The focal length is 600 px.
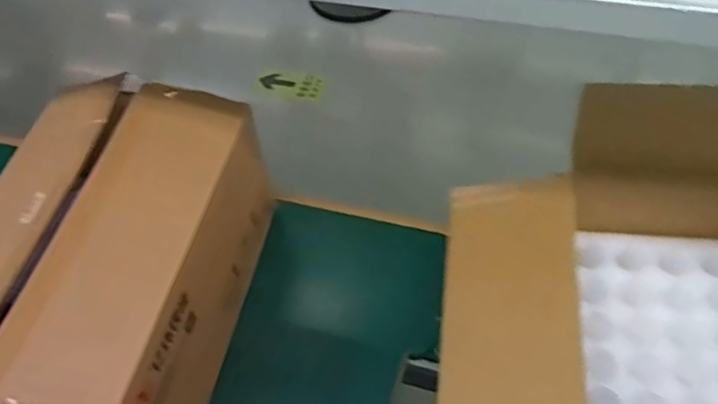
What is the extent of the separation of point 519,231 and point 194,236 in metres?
0.368

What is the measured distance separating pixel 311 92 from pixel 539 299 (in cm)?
195.3

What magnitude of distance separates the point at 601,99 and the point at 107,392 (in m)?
0.655

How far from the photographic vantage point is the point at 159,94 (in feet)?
2.612

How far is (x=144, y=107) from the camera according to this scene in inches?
30.93

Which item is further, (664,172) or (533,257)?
(664,172)

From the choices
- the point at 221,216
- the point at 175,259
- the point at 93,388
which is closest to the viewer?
the point at 93,388

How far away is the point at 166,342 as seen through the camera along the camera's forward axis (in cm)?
66.2

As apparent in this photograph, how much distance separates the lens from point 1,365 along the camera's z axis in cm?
58.9

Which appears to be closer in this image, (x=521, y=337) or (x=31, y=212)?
(x=521, y=337)

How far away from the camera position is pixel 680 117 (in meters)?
0.744

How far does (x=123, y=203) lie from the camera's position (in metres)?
0.708

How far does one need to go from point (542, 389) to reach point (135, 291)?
437 millimetres

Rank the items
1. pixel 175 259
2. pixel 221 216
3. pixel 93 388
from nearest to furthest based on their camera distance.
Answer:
1. pixel 93 388
2. pixel 175 259
3. pixel 221 216

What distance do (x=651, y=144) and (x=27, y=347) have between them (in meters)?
0.749

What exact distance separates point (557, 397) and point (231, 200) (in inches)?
18.04

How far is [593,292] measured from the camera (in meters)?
0.760

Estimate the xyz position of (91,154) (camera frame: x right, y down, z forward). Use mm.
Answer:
(-329, -58, 740)

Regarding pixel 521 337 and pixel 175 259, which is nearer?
pixel 521 337

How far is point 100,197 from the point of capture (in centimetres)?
71.0

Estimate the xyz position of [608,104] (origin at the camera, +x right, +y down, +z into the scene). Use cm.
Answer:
(30.5, -11.8, 75.7)

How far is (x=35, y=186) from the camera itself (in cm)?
73.1

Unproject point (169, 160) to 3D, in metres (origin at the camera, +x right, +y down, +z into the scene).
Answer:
(-0.236, -0.050, 0.751)
